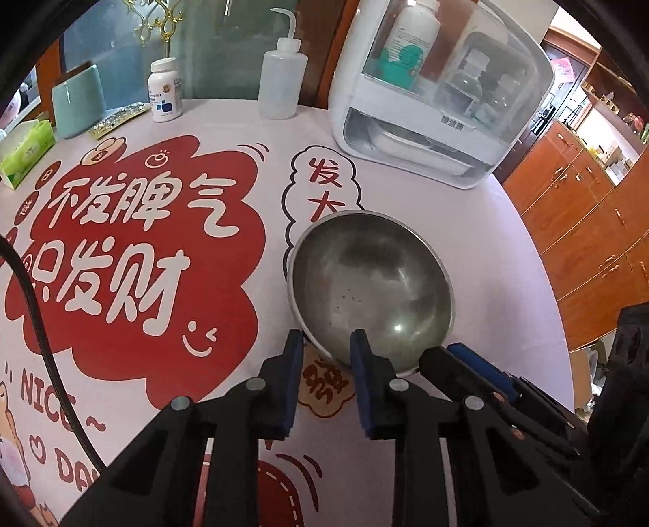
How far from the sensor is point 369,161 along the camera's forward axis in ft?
1.00

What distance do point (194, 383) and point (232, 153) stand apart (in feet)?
0.81

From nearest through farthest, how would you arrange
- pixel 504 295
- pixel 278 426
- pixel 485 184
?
pixel 278 426 → pixel 504 295 → pixel 485 184

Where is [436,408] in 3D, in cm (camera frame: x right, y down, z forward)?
(3.7, 4.4, 6.7)

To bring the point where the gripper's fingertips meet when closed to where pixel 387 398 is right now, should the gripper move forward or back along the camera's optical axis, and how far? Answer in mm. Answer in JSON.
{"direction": "back", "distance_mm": 55}

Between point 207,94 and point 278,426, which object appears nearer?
point 278,426

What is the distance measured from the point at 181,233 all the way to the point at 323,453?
20.9 cm

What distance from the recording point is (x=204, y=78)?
0.31 m

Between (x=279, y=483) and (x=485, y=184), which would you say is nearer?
(x=279, y=483)

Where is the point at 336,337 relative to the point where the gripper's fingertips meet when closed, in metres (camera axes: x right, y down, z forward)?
(0.008, 0.003, 0.017)

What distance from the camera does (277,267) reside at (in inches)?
7.86

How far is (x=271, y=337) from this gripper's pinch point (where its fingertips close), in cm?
5.6

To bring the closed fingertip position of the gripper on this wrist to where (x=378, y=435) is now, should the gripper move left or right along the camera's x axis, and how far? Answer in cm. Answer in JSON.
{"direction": "right", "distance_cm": 1.8}

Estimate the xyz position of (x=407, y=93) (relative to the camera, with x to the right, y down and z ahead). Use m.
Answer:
(0.089, -0.190, 0.198)

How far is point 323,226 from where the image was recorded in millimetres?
157

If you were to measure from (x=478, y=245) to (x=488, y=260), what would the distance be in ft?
0.08

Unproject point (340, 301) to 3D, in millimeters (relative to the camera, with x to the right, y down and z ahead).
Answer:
(12, 17, 162)

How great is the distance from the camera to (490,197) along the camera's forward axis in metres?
0.36

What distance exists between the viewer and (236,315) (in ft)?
0.57

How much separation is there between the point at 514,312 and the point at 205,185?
0.39m

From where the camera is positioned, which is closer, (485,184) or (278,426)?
(278,426)

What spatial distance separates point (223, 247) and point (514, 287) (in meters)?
0.35

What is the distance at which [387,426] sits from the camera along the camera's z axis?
0.06 m

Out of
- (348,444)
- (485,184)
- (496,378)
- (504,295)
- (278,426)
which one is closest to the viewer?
(278,426)

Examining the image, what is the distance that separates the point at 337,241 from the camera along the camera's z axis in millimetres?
166

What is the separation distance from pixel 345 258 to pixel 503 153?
0.30 metres

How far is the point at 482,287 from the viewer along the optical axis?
0.813 ft
